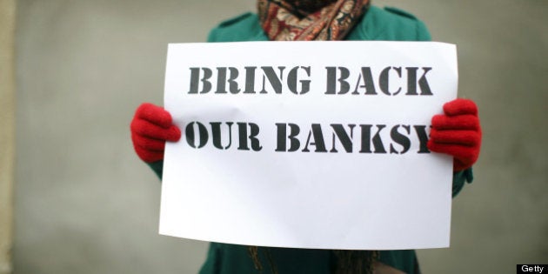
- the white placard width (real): 417 millimeters.
